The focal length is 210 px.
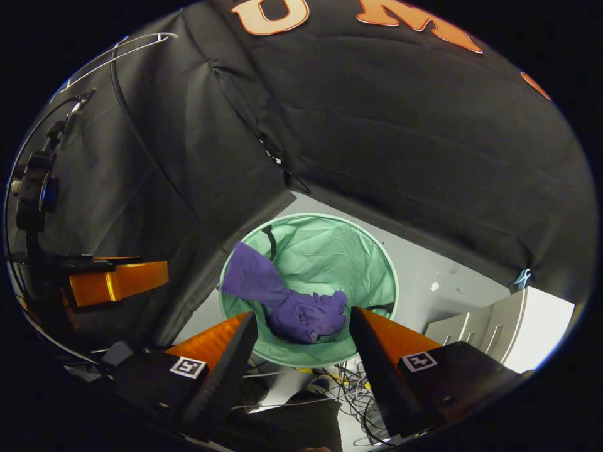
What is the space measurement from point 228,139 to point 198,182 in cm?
24.8

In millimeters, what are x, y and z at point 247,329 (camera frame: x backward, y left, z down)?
(-121, 38, 83)

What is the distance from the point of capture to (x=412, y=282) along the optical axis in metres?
0.694

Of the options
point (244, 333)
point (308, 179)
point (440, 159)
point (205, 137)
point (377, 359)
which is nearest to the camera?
point (377, 359)

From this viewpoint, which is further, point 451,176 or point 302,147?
point 302,147

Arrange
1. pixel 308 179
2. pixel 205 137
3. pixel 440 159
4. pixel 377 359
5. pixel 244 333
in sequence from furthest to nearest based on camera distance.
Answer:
1. pixel 308 179
2. pixel 205 137
3. pixel 440 159
4. pixel 244 333
5. pixel 377 359

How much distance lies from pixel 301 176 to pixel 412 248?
2.045ft

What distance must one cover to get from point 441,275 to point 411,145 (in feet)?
1.933

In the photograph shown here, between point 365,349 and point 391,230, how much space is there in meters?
0.792

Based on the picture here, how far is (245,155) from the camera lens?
0.825 meters

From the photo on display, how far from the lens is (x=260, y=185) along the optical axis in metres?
0.930

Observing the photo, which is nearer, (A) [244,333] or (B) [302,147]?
(A) [244,333]

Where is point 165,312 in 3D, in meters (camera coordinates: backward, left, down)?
(-0.794, 0.719, 0.515)

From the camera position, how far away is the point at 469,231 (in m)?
0.569

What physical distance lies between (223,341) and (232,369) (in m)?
0.024

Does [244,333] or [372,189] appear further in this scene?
[372,189]

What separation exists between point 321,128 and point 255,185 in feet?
1.435

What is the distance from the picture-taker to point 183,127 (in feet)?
2.042

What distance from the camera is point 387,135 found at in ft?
1.735

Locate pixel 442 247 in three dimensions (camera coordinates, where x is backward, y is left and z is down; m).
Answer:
(-0.701, -0.601, 0.097)

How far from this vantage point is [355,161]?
27.13 inches

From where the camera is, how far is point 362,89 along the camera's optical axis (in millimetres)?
441

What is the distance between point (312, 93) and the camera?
21.22 inches
